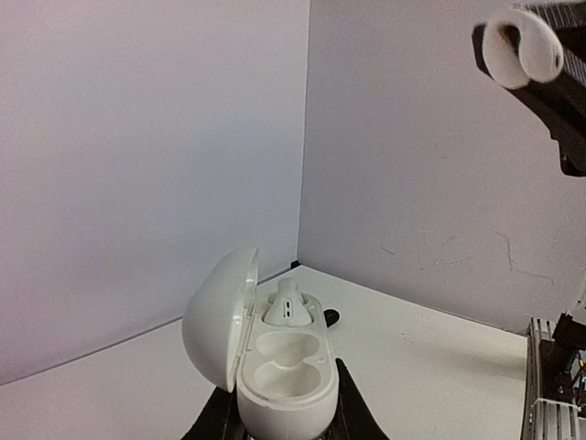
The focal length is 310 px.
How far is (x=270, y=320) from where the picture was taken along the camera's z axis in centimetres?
8.6

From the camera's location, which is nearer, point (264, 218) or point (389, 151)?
point (389, 151)

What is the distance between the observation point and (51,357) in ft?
1.449

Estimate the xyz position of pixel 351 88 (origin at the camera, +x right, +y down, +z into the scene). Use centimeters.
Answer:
(18.8, -35.5, 81.7)

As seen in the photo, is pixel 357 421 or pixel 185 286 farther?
pixel 185 286

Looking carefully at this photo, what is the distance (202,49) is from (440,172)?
62.8 centimetres

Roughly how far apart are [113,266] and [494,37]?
63.3 cm

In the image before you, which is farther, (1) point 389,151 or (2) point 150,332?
(1) point 389,151

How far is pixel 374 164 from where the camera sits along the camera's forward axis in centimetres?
81.7

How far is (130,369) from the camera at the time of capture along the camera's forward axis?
47.1 cm

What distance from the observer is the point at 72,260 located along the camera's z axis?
1.542 feet

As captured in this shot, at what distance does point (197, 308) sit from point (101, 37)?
22.27 inches

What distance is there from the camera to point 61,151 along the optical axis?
423 mm

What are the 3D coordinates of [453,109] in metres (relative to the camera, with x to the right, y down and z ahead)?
(0.411, -0.255, 0.652)

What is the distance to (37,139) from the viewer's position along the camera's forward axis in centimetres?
38.4

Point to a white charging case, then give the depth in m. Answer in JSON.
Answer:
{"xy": [286, 368], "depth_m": 0.071}

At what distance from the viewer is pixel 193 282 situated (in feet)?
2.332

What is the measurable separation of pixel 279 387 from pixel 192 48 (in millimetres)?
668
